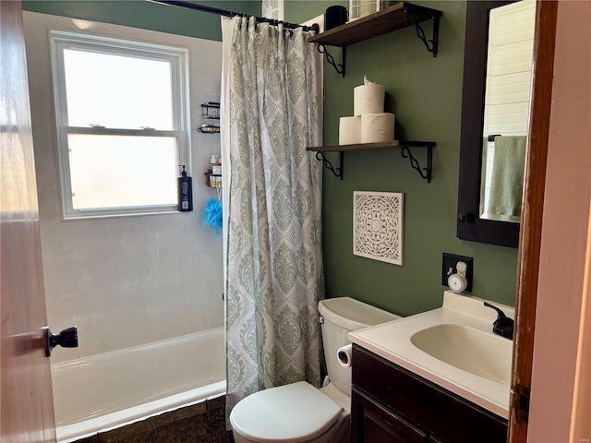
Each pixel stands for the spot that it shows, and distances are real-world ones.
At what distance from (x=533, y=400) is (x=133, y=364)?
2.66 m

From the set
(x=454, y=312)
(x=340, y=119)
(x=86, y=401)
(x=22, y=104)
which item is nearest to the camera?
(x=22, y=104)

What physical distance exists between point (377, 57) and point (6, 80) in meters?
1.65

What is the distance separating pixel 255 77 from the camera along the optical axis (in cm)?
201

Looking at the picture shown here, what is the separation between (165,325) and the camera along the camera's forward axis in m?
2.90

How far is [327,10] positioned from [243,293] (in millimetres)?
1434

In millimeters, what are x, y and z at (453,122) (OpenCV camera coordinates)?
(604, -378, 1611)

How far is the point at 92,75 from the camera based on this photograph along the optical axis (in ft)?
8.45

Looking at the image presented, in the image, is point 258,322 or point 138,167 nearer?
point 258,322

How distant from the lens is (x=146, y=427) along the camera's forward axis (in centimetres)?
189

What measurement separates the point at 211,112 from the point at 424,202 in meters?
1.69

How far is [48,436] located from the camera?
90cm

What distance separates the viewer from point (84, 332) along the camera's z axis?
103 inches

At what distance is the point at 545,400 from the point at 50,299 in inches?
105

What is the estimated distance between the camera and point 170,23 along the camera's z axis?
269cm

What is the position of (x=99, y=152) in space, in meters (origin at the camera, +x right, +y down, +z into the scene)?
(-1.23, -0.43, 2.65)

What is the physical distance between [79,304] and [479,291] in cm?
226

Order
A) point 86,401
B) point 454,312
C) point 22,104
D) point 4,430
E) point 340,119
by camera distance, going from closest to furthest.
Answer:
1. point 4,430
2. point 22,104
3. point 454,312
4. point 340,119
5. point 86,401

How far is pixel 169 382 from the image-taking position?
281cm

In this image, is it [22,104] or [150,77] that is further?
[150,77]

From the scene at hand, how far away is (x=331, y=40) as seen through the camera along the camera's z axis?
2.00 meters

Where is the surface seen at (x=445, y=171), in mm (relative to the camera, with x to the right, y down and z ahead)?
(590, -198, 1661)

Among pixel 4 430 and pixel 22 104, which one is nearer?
pixel 4 430
